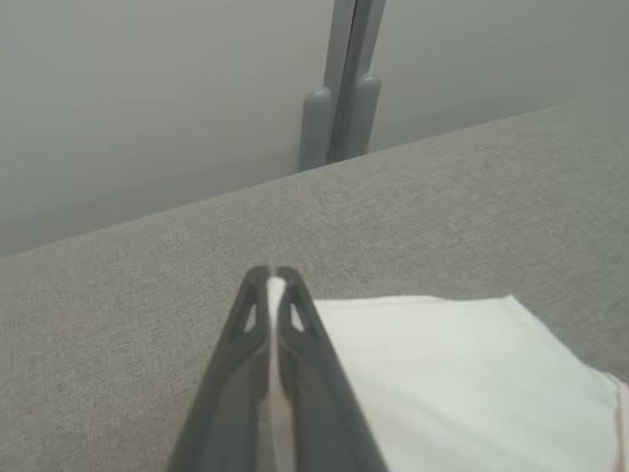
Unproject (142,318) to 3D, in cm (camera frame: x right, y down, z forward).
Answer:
(-8.0, 3.9, 18.2)

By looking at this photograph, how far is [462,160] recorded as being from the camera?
28.9cm

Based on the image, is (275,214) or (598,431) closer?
(598,431)

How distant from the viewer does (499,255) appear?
23.1cm

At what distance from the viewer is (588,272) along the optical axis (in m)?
0.23

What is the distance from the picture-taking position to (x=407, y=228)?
0.24 m

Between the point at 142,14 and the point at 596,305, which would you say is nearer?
the point at 596,305

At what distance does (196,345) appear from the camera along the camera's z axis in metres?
0.18

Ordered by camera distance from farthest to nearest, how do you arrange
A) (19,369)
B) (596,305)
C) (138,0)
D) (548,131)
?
(548,131) → (138,0) → (596,305) → (19,369)

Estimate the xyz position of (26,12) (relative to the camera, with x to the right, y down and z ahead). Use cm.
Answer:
(-19.1, -14.9, 25.4)

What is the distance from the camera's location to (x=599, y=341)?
203 millimetres

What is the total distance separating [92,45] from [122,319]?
21.9cm

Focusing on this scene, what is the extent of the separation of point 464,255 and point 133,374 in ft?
0.58

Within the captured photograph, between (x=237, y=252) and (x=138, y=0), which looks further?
(x=138, y=0)

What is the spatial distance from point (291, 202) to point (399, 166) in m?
0.08

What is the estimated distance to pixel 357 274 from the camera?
21.2 cm

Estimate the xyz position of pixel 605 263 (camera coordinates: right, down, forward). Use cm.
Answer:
(16.2, 1.5, 23.7)

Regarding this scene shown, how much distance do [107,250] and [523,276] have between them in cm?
22.2

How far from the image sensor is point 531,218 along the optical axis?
25.4cm

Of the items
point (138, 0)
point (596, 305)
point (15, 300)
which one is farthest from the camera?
point (138, 0)

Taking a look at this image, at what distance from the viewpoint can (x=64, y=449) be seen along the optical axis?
0.468 feet

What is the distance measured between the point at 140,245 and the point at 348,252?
11.2cm

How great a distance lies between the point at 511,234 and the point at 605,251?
0.178ft
